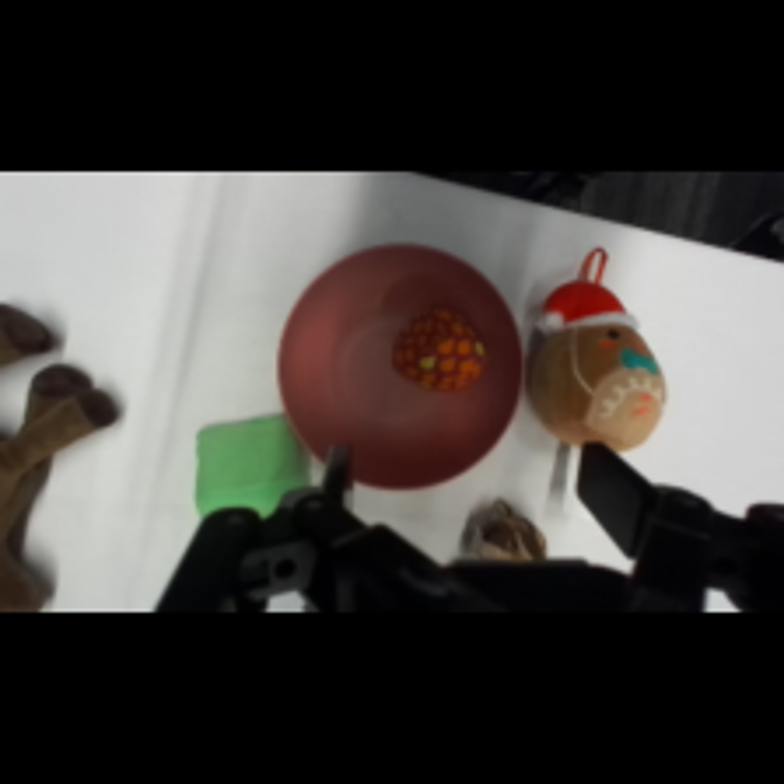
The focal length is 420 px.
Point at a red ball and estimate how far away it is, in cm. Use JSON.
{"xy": [439, 351], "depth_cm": 31.0}
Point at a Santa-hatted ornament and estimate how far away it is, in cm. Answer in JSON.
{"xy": [596, 372], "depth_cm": 29.9}
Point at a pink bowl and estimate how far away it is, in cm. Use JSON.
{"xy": [400, 369], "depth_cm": 33.2}
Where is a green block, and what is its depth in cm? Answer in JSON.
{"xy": [250, 463], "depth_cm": 31.4}
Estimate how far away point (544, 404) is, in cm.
32.4
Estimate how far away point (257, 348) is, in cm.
34.0
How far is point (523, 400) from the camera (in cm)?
37.0
